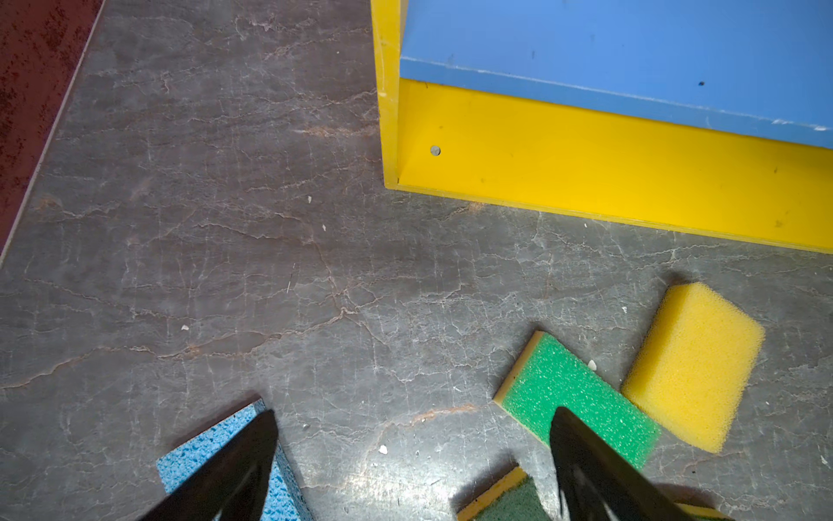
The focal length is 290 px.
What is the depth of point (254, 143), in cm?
27.7
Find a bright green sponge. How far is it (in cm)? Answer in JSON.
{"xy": [551, 380], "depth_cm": 23.4}
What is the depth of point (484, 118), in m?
0.281
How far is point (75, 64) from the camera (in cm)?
33.0
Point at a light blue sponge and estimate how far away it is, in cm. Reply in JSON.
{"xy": [183, 463], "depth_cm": 21.3}
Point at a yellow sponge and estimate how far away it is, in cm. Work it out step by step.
Pixel: (687, 378)
Edges: (666, 428), (727, 300)
Span in the image = sqrt((727 - 666)**2 + (428 - 300)**2) = 142 px
Real span ~ 11.4 cm
Distance = focal length * real span / span in the image = 290 * 11.4 / 142 = 23.3 cm
